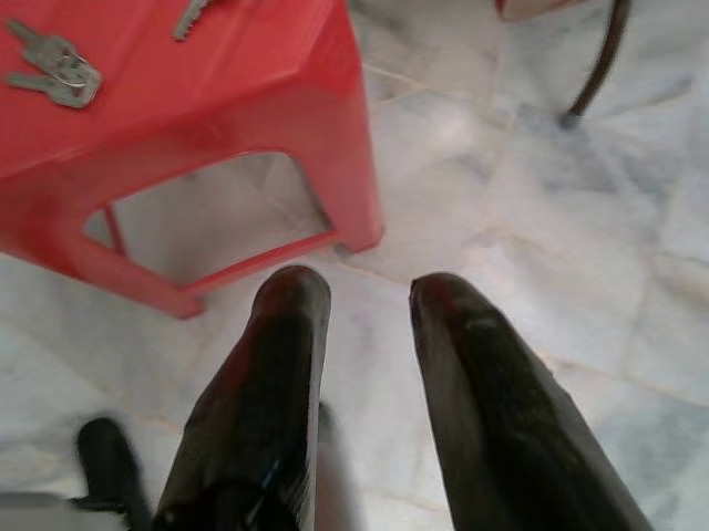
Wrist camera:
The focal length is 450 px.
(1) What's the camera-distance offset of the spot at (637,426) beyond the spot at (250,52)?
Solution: Roughly 379 mm farther from the camera.
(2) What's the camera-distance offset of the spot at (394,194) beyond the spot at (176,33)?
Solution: Roughly 430 mm farther from the camera.
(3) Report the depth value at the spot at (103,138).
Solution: It's about 231 mm away.
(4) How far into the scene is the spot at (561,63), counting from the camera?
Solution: 696 mm from the camera.
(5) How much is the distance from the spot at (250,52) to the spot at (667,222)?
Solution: Close to 662 mm.
